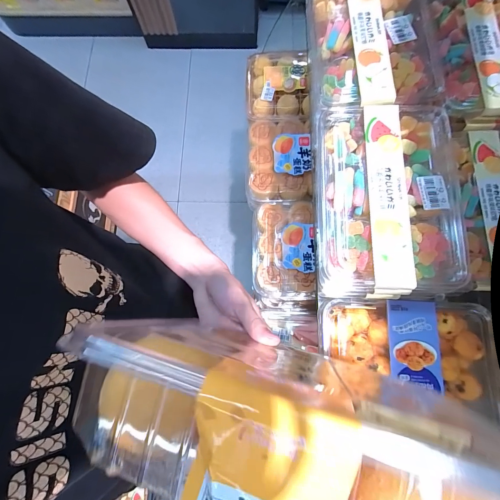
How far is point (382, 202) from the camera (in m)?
0.298
